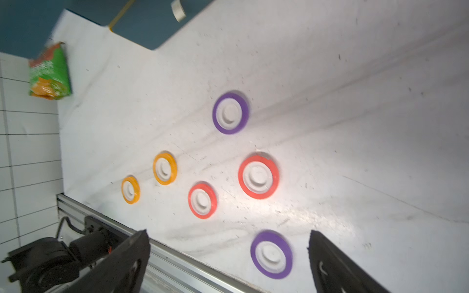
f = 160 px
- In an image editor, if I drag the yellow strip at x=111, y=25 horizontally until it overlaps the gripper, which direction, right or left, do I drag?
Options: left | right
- right
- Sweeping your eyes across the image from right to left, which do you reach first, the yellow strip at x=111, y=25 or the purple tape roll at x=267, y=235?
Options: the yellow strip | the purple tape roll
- the purple tape roll
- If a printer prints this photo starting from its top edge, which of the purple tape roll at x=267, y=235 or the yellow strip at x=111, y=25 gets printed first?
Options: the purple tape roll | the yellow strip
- the yellow strip
